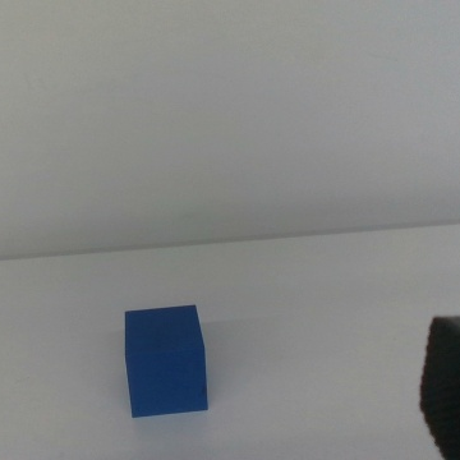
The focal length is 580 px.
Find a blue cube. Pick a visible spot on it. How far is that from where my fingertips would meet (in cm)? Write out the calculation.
Where the fingertips would meet: pixel (191, 381), depth ≈ 11.9 cm
Blue cube: pixel (165, 358), depth ≈ 35.3 cm
Ahead = object depth − fingertip depth = 35.3 − 11.9 = 23.4 cm
Right of the fingertips ≈ -0.8 cm
Down from the fingertips ≈ 4.7 cm
Straight-line distance = √(ahead² + right² + down²) = √(23.4² + (-0.8)² + 4.7²) = 23.9 cm
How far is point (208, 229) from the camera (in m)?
0.634
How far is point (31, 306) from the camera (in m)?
0.501
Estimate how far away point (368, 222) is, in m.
0.646
